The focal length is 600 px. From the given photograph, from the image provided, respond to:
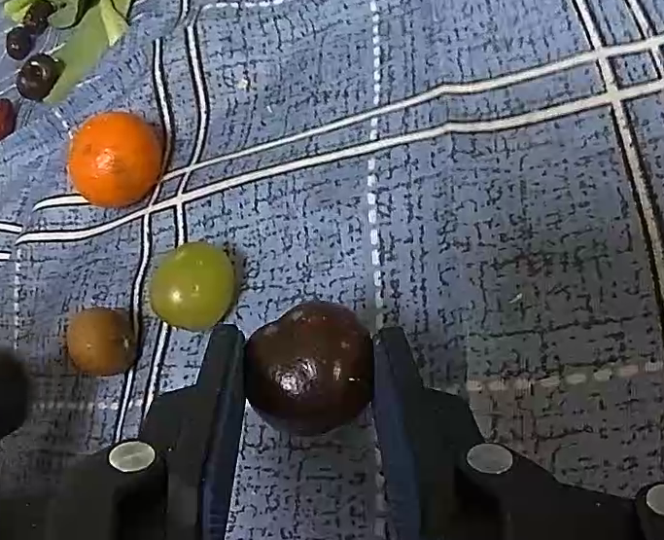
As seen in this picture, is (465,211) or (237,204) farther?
(237,204)

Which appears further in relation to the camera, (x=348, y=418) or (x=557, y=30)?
(x=557, y=30)

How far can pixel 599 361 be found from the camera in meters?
0.117

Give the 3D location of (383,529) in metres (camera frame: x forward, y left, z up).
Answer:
(0.125, -0.012, -0.058)

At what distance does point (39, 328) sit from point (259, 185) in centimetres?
10.6

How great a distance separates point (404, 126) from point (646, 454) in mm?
110

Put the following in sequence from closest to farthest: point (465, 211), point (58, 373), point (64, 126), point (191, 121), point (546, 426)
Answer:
point (546, 426) → point (465, 211) → point (58, 373) → point (191, 121) → point (64, 126)

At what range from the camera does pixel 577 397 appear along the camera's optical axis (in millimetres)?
117

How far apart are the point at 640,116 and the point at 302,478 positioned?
4.80 inches

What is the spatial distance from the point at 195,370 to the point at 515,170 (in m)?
0.104

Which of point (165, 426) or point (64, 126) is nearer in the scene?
point (165, 426)

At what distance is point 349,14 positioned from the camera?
7.88 inches

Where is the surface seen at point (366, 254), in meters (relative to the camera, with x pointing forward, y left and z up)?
(0.156, -0.009, 0.004)

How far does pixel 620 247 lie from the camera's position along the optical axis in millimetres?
123

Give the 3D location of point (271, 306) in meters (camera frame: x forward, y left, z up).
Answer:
(0.165, 0.017, -0.010)

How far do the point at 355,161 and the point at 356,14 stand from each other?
0.213 feet

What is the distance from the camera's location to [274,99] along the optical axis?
204 mm

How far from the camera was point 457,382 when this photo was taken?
131 millimetres

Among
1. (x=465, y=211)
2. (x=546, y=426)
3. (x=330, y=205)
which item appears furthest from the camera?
(x=330, y=205)

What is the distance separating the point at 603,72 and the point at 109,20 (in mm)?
251

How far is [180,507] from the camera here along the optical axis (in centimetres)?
7.3

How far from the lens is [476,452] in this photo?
8.3cm

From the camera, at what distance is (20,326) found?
21.8 cm
